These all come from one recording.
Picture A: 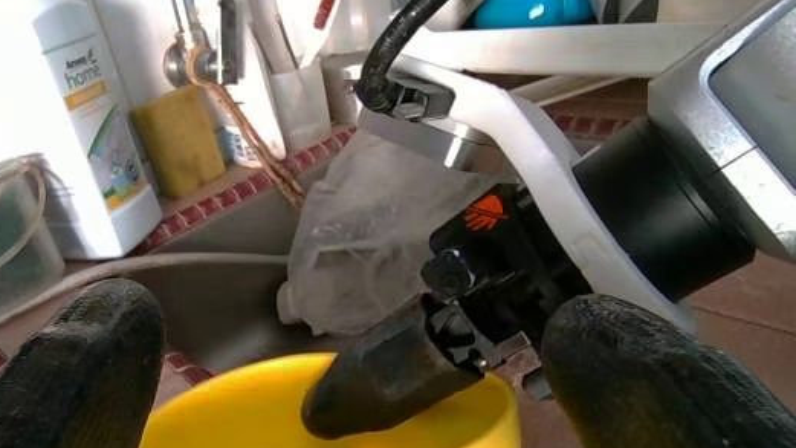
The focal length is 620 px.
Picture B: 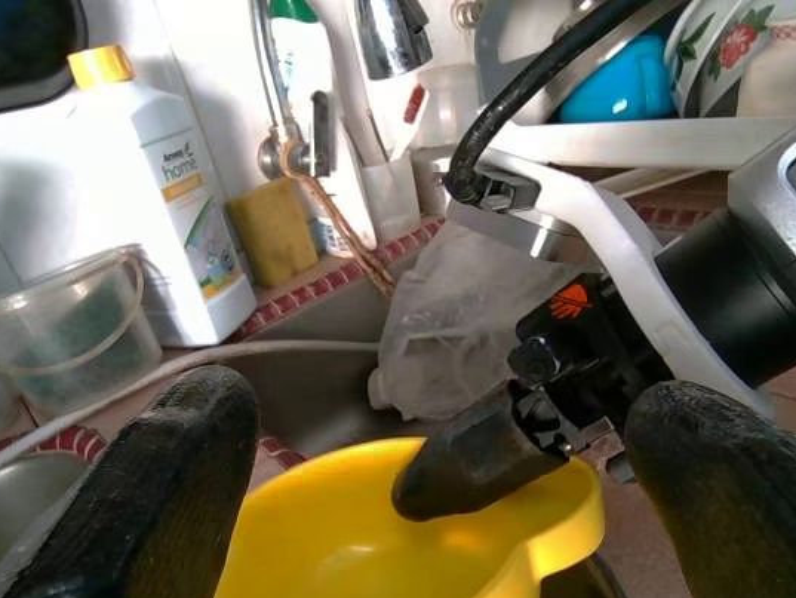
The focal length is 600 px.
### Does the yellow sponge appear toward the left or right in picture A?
left

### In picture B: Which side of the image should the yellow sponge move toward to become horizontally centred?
right

